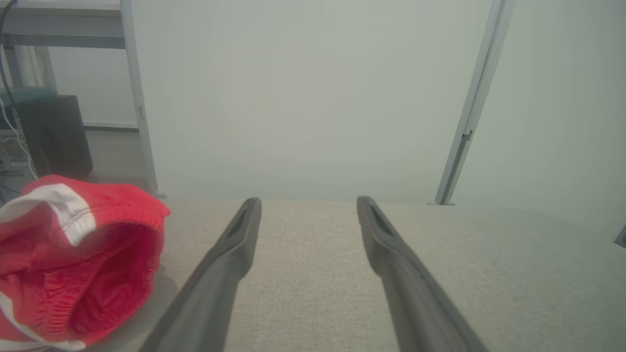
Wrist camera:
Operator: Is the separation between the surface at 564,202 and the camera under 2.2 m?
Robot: Yep
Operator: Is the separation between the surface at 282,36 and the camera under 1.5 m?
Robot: Yep
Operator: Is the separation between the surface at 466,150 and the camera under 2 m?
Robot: Yep
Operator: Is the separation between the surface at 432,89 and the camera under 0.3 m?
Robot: Nope
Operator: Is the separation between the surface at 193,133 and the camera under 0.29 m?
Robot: Nope
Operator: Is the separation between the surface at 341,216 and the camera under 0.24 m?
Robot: Nope
